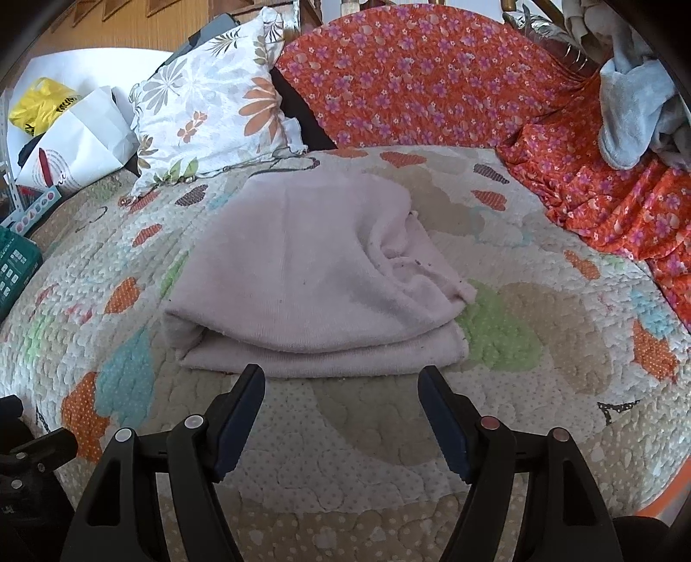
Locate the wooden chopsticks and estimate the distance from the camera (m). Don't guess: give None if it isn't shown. None
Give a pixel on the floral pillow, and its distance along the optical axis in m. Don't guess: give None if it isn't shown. (216, 108), 0.401m
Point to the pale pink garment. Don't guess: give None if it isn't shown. (311, 276)
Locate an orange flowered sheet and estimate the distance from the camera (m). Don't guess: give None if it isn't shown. (432, 86), 0.424m
